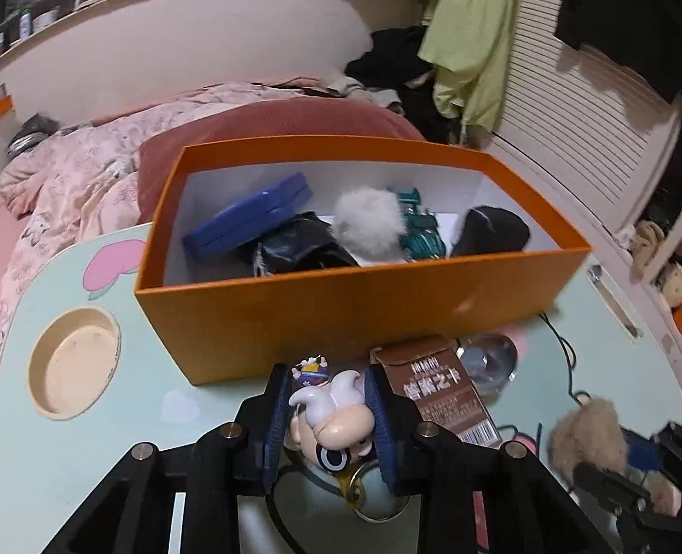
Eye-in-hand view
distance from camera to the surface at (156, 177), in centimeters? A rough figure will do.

Approx. 27 centimeters.

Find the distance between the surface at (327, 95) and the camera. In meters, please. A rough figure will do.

Approx. 0.99 meters.

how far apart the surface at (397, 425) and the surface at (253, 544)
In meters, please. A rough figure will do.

Approx. 0.08 meters.

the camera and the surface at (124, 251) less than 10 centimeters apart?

No.

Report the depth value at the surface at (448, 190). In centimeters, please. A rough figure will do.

Approx. 24 centimeters.

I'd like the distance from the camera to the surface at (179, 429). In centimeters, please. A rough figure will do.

Approx. 11 centimeters.

